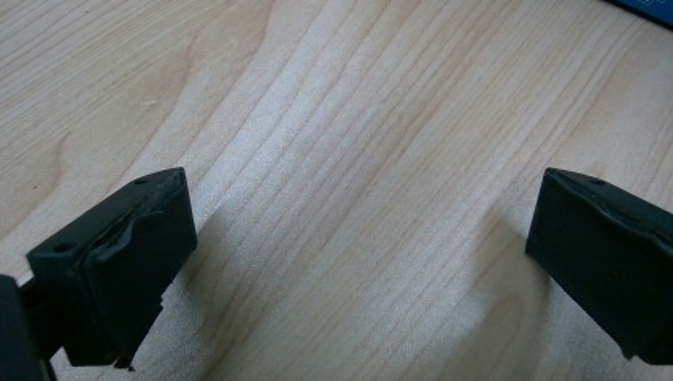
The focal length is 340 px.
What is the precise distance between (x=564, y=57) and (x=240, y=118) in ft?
0.372

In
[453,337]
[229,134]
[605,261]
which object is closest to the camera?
[605,261]

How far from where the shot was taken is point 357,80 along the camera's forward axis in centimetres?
11.5

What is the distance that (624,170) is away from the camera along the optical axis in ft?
0.340

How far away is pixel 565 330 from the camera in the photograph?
87 mm

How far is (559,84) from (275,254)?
108mm

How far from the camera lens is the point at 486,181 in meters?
0.102

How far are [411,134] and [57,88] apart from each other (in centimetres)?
11.7

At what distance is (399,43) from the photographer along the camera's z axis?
0.398ft

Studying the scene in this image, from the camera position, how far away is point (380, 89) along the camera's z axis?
11.4 centimetres

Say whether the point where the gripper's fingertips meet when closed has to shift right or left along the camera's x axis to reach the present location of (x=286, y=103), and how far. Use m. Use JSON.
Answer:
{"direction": "left", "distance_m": 0.026}

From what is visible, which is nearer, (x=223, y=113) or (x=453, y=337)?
(x=453, y=337)

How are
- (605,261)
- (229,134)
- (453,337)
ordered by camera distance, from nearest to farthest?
(605,261), (453,337), (229,134)

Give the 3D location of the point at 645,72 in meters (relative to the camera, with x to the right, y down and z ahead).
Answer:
(0.106, -0.040, 0.117)

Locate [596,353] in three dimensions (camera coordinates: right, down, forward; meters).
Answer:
(0.065, 0.041, 0.085)

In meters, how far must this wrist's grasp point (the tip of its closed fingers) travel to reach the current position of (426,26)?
0.071

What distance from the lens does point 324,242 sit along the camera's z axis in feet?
0.310

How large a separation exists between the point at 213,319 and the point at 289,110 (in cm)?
6.5

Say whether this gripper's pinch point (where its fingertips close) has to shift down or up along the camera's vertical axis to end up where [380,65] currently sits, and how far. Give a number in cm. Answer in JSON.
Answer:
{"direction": "up", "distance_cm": 4.9}

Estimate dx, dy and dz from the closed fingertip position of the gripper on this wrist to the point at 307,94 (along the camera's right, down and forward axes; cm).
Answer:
(-2.0, -3.8, 0.1)

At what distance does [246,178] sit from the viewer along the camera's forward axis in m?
0.102

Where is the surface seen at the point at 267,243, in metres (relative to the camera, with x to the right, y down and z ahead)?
(-0.019, 0.015, 0.094)

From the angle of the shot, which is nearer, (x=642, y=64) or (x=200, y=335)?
(x=200, y=335)

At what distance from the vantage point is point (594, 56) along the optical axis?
0.393 feet

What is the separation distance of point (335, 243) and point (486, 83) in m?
0.075

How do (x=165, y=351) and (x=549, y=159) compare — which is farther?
(x=549, y=159)
